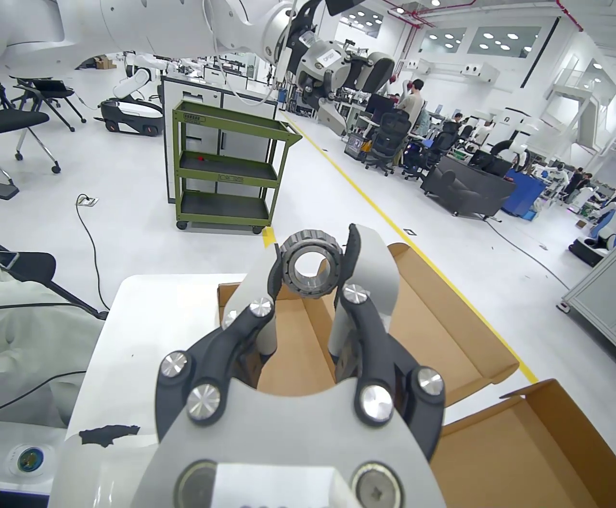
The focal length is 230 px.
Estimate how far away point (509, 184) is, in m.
2.614
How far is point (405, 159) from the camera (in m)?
3.900
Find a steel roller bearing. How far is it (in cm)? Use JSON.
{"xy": [309, 240], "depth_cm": 12.7}
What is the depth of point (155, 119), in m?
2.470
